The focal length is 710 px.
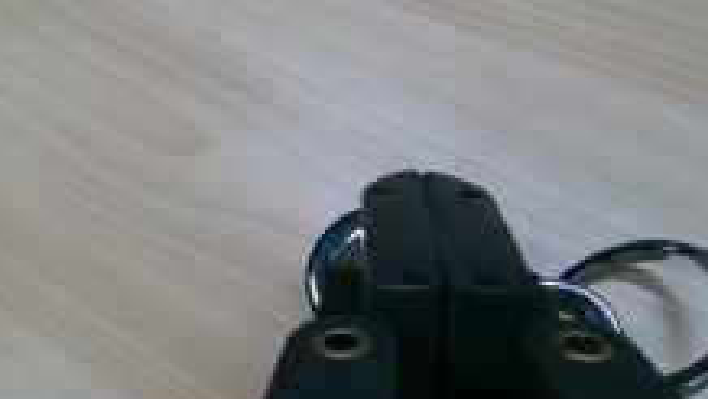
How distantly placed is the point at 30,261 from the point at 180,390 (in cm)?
3.9

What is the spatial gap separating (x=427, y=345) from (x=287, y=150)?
64 millimetres

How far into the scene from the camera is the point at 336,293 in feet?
0.282

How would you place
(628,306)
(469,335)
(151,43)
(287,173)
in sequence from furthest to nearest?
(151,43) > (287,173) > (628,306) > (469,335)

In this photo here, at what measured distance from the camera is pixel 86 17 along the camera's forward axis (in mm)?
155

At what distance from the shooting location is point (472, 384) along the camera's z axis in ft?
0.247

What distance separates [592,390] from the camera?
2.52 inches

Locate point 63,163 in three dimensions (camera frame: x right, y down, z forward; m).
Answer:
(-0.055, -0.007, 0.135)

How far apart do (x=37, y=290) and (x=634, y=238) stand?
0.101 m

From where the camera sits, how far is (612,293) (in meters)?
0.109

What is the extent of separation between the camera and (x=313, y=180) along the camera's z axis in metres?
0.127

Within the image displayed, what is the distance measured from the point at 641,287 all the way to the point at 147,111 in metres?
0.096

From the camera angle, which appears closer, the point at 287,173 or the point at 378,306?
the point at 378,306

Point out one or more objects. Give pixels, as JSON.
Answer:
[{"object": "silver key ring", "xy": [339, 251]}]

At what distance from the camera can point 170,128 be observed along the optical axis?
13.6 cm

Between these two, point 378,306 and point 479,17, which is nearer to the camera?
point 378,306

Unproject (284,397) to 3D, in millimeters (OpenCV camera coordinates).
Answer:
(-6, 18, 63)

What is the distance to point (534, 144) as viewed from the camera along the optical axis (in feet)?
0.411
